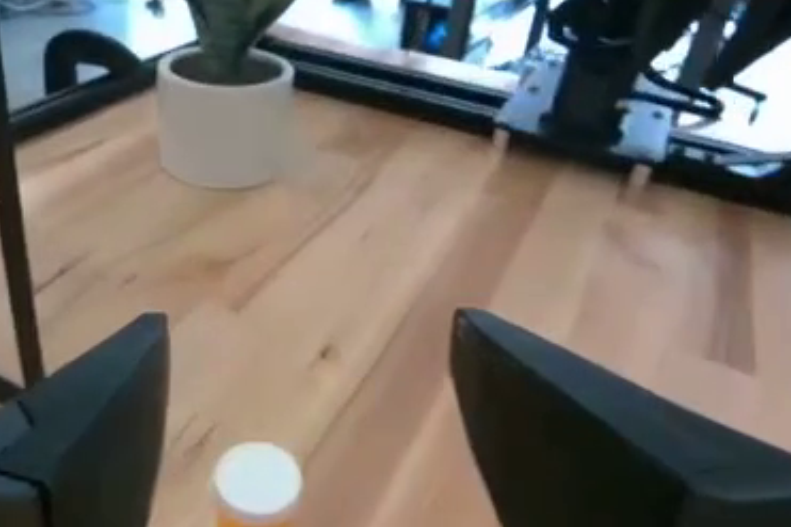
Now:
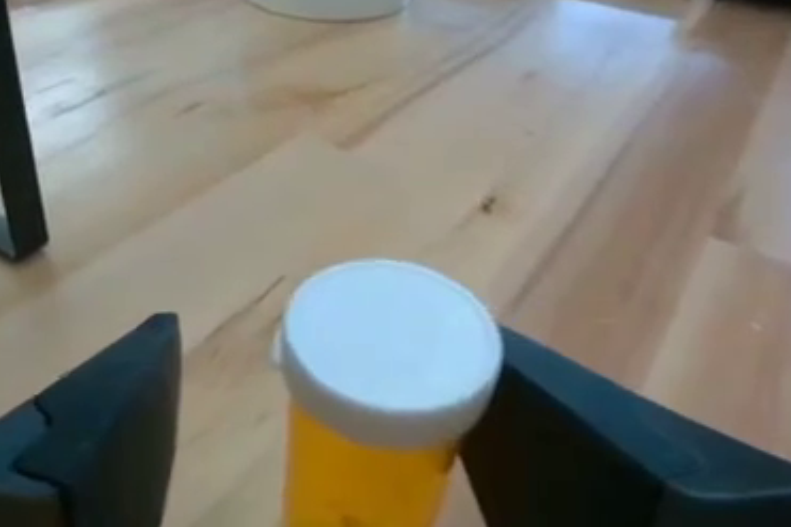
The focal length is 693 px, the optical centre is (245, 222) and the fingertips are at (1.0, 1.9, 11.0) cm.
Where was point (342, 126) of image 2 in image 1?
[233, 291]
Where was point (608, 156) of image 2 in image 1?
[407, 306]
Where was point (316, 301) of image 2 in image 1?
[229, 465]
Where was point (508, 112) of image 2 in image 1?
[347, 270]
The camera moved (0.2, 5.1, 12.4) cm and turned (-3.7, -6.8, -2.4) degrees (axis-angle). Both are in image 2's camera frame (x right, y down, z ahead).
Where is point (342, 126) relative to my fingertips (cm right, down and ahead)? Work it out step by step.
Match in image 1: (233, 291)
Lens distortion: small
With the camera's turn undone = (233, 291) rotated by (3.7, 6.8, 2.4) degrees = (313, 247)
Shift in y = 247 - 126 = 121 px
Pixels from centre = 247 - 222 = 25 px
Depth = (focal length * move down - pixels from centre * move ahead) / shift = (693 * 5.1 - 25 * 12.4) / 121 = (3534.3 - 310) / 121 = 3224.3 / 121 = 26.6 cm
Right of the camera = (x - centre x) * depth / focal length = (342 - 245) * 26.6 / 693 = 3.7 cm
Down from the camera = (y - centre y) * depth / focal length = (126 - 222) * 26.6 / 693 = -3.7 cm
From the fingertips = (right, down, depth) - fingertips = (3.7, -3.7, 26.6) - (1.0, 1.9, 11.0) = (2.7, -5.6, 15.6) cm
If I closed now, would that point be between the fingertips? no
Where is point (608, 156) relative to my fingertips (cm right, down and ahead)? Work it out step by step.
Match in image 1: (407, 306)
Lens distortion: small
With the camera's turn undone = (407, 306) rotated by (3.7, 6.8, 2.4) degrees = (492, 272)
Shift in x = 492 - 608 = -116 px
Pixels from centre = 492 - 245 = 247 px
Depth = (focal length * move right - pixels from centre * move ahead) / shift = (693 * 0.2 - 247 * 12.4) / (-116) = (138.6 - 3062.8) / (-116) = -2924.2 / (-116) = 25.2 cm
Right of the camera = (x - centre x) * depth / focal length = (608 - 245) * 25.2 / 693 = 13.2 cm
Down from the camera = (y - centre y) * depth / focal length = (156 - 222) * 25.2 / 693 = -2.4 cm
From the fingertips = (right, down, depth) - fingertips = (13.2, -2.4, 25.2) - (1.0, 1.9, 11.0) = (12.2, -4.3, 14.2) cm
If I closed now, would that point be between the fingertips? no
